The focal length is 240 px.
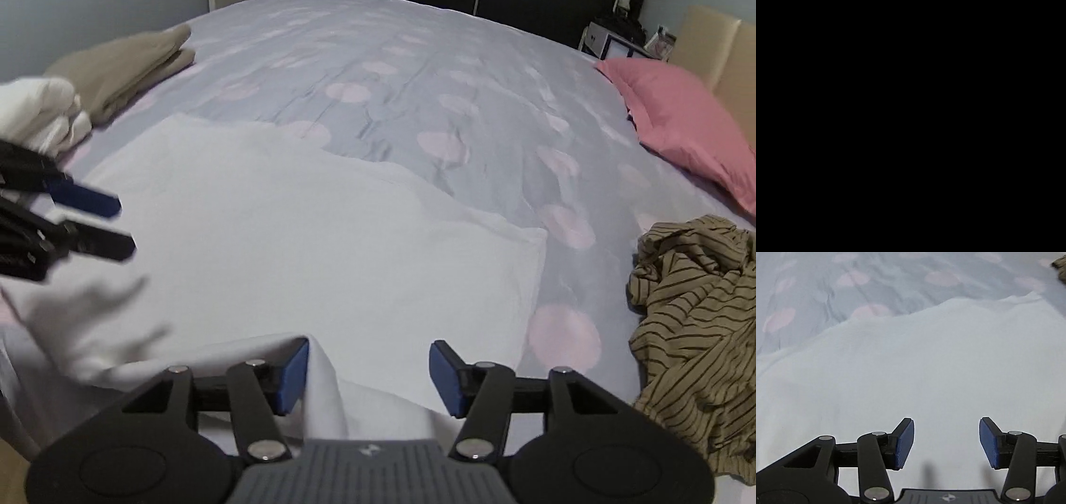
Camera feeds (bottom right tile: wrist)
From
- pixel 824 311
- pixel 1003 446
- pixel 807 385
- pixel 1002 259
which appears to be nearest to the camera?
pixel 1003 446

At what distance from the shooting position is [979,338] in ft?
1.07

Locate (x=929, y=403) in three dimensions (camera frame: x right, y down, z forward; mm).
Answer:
(19, 27, 256)

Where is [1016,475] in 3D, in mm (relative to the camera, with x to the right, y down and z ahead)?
(32, 32, 67)

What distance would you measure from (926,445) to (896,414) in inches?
1.71

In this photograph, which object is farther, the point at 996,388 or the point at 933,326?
the point at 933,326

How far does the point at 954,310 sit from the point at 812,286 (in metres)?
0.30

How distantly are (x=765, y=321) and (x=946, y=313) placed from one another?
1.095 feet

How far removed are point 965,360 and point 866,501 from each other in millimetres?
259

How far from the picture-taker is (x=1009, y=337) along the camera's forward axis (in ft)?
1.06

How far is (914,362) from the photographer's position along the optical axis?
0.29 m

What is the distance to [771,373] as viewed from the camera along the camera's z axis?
0.920 ft

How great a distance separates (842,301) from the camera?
1.321 ft

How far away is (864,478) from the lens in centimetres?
7.2

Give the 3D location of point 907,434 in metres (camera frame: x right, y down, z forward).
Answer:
(-0.002, 0.031, 0.130)

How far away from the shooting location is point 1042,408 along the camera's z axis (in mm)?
247

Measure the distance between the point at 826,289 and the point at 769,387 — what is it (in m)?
0.25

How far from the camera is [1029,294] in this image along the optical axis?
0.39 metres

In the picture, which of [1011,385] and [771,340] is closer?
[1011,385]

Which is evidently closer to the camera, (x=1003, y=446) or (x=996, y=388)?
(x=1003, y=446)

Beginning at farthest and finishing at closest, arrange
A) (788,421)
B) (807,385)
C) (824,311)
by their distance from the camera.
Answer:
(824,311)
(807,385)
(788,421)

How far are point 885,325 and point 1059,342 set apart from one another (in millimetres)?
264

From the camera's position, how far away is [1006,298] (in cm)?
38.6
